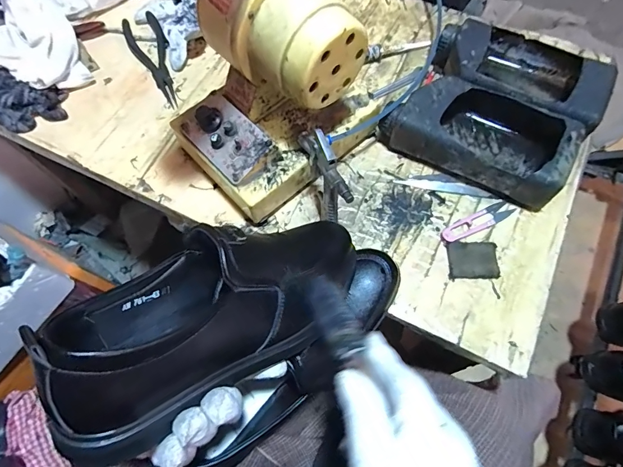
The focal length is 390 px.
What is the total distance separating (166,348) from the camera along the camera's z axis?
24.2 cm

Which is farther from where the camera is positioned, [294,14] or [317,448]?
[317,448]

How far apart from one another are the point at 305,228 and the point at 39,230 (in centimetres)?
92.4

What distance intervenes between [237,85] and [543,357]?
0.90 meters

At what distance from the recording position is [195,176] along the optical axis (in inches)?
20.56

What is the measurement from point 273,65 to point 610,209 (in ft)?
3.45

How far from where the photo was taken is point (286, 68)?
0.36 metres

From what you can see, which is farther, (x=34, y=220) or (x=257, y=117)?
(x=34, y=220)

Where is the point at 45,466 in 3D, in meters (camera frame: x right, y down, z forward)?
(-0.197, 0.173, 0.286)

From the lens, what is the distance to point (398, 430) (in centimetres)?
23.8

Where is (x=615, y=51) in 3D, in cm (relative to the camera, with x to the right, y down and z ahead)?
(94.0, -56.3, 119.2)

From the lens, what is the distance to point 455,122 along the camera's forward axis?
0.53 metres

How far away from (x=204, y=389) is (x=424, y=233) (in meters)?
0.31

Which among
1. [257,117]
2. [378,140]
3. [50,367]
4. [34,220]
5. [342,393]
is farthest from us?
[34,220]

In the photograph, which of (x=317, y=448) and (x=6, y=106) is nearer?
(x=317, y=448)

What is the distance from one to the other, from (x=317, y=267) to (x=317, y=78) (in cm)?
17.6

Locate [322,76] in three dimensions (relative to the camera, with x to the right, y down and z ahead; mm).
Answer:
(10, -149, 365)

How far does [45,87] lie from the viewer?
561mm

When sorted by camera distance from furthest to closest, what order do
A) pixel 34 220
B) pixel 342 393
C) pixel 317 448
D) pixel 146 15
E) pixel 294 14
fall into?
pixel 34 220 → pixel 146 15 → pixel 317 448 → pixel 294 14 → pixel 342 393

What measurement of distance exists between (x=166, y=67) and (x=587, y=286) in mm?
1039

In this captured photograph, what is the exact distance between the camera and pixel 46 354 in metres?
0.21

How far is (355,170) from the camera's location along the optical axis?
513 millimetres

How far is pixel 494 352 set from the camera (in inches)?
16.15
